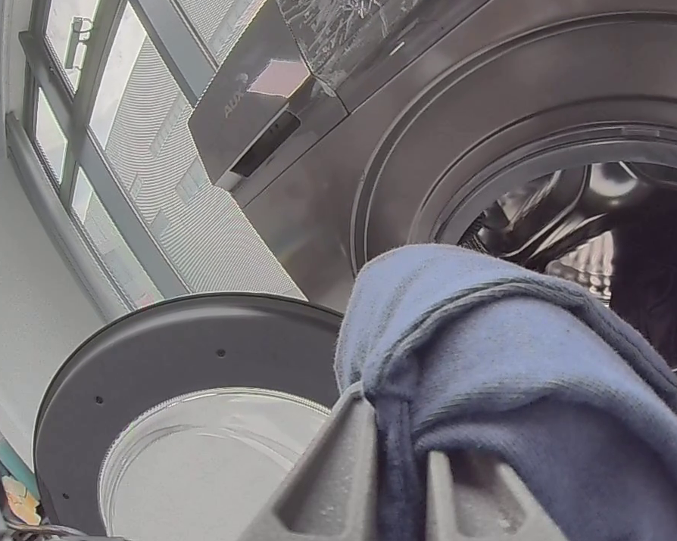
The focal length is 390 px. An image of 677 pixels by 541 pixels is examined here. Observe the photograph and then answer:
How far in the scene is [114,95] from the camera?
1.923 metres

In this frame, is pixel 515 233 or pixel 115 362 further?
pixel 515 233

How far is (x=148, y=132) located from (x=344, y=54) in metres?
1.998

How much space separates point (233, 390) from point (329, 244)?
0.535ft

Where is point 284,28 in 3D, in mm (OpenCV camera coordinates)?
(-46, -182, 263)

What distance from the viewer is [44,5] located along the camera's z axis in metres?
1.911

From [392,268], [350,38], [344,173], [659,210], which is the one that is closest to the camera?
[392,268]

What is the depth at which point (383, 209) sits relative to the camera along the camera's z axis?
32.3 centimetres

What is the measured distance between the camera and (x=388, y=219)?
327 millimetres

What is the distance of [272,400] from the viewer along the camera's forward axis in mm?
363

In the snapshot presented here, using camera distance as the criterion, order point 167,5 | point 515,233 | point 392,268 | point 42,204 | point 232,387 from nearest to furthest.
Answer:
point 392,268 → point 232,387 → point 515,233 → point 167,5 → point 42,204

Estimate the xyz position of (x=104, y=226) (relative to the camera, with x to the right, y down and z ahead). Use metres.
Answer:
(-1.875, -0.277, 2.953)

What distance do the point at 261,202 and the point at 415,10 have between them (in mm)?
257

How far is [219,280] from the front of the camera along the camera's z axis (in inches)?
89.13

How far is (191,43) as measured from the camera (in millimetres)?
1316

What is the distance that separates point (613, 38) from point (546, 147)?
0.078 m

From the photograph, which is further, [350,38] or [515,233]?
[515,233]

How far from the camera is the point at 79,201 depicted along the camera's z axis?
3.133 metres

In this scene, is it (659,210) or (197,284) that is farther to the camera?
(197,284)

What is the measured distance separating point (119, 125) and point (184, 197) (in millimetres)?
646

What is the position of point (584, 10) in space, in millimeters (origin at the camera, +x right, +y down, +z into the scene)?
(129, -132, 151)

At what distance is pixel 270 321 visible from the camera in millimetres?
358

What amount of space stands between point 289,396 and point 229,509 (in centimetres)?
11.7
